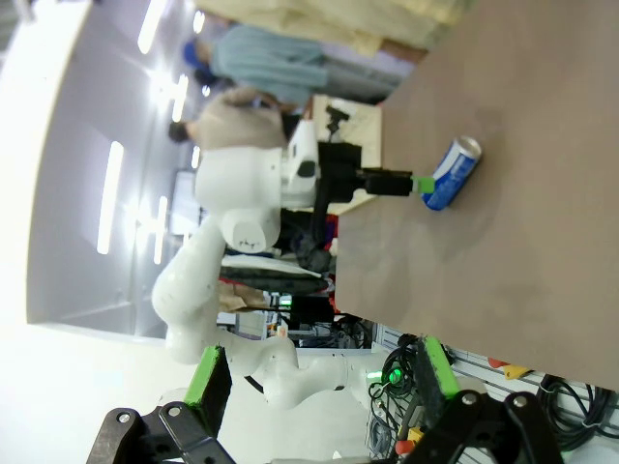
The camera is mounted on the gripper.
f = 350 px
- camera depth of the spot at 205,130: 2.51 m
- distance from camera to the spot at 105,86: 2.57 m
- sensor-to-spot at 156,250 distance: 3.94 m
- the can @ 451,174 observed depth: 0.52 m
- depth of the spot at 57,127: 2.04 m
